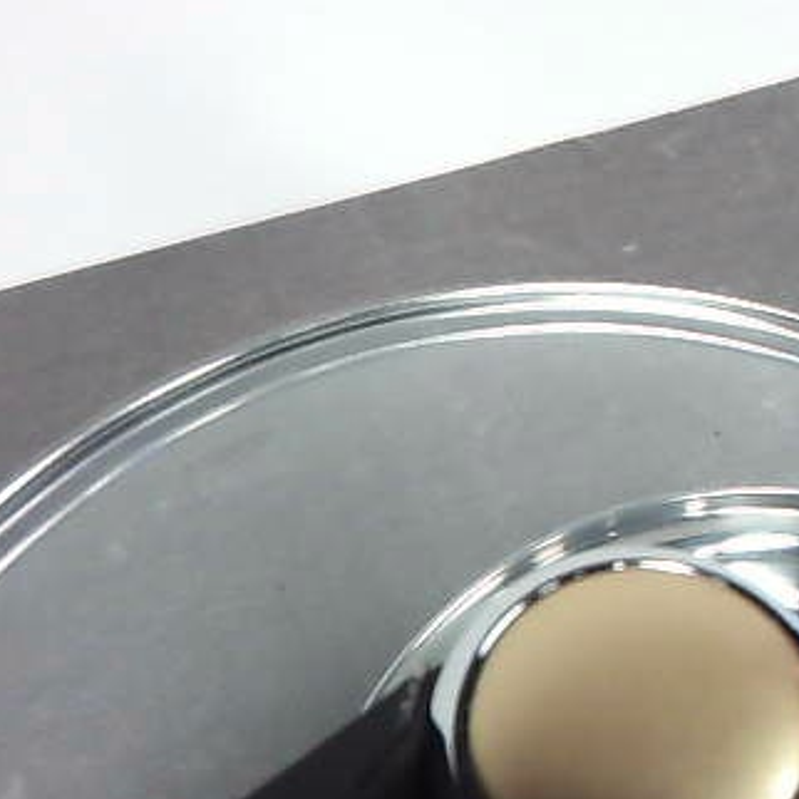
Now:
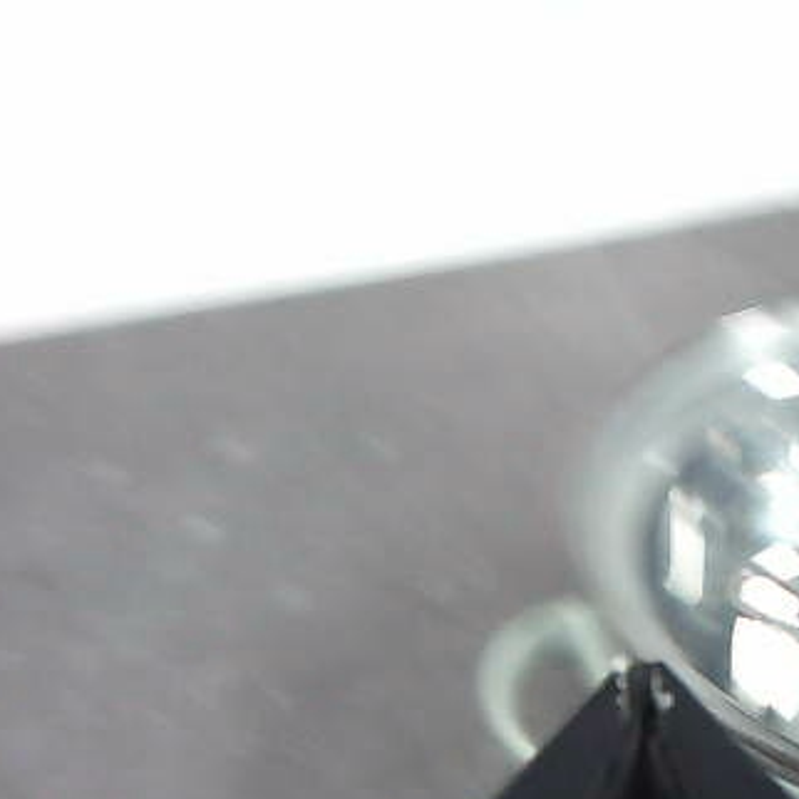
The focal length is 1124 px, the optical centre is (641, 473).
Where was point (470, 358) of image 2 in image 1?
hidden
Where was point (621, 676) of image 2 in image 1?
on the gripper
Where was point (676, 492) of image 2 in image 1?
hidden
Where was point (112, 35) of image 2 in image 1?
out of view
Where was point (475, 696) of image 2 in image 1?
out of view
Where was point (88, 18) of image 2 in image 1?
out of view
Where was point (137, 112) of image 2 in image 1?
out of view
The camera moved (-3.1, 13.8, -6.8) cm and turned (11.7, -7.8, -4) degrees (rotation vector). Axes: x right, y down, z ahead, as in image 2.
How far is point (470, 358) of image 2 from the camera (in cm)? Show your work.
Match in image 1: hidden, so can't triangulate
Depth by eye ≈ 68.8 cm
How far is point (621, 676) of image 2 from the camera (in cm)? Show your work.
Match in image 1: it moves with the camera, so can't triangulate
Depth by eye ≈ 12.7 cm
